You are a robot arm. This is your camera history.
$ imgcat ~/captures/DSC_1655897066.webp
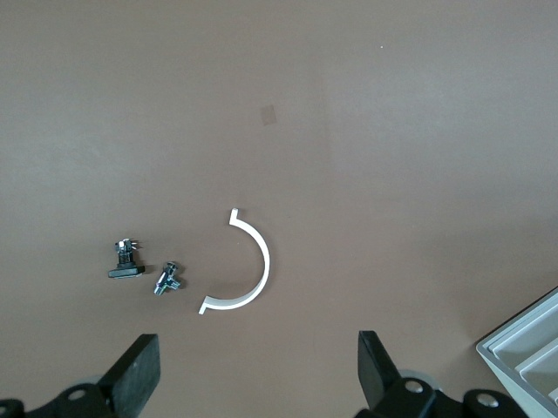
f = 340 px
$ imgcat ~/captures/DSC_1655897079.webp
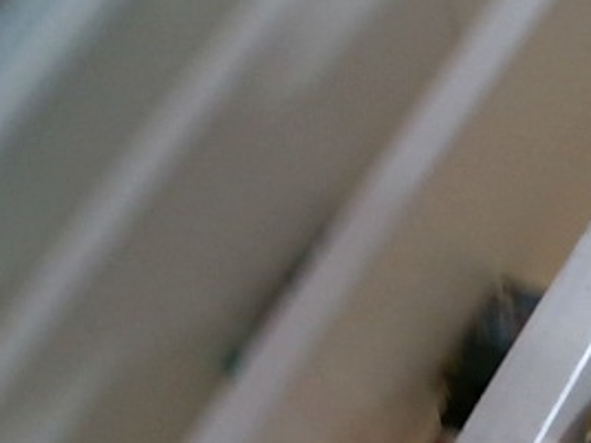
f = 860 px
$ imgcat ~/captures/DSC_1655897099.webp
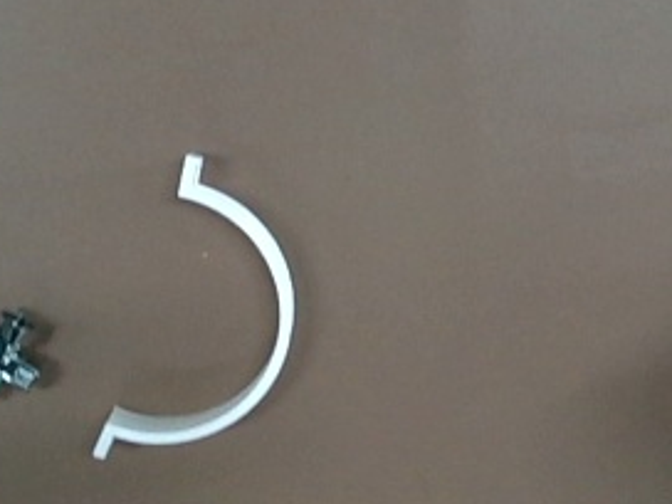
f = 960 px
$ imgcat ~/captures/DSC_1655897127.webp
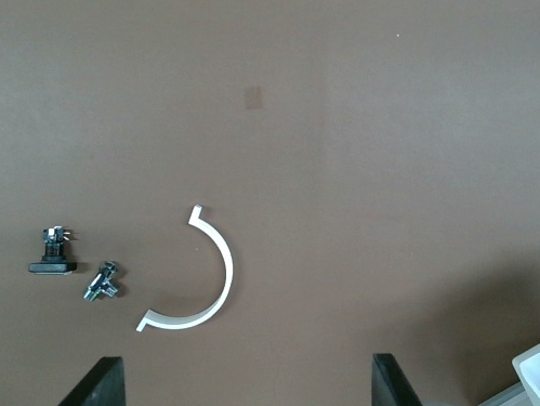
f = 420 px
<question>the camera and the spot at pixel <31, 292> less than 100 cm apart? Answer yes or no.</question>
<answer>yes</answer>
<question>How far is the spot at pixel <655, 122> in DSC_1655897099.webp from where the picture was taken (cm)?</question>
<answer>58.2</answer>
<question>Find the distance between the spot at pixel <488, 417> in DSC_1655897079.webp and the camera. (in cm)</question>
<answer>13.7</answer>
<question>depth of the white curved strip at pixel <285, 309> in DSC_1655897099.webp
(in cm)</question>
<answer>59.4</answer>
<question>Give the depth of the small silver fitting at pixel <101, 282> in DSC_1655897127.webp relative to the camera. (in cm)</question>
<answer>58.2</answer>
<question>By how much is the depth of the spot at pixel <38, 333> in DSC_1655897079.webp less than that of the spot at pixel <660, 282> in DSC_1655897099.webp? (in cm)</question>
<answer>35.7</answer>
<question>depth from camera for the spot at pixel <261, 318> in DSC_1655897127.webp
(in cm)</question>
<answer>60.4</answer>
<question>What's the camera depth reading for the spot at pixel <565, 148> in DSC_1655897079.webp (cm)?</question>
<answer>27.3</answer>
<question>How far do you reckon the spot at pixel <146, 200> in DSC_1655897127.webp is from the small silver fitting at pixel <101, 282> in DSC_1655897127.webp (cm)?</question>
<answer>12.9</answer>
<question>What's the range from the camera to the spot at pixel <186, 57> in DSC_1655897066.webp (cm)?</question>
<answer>54.3</answer>
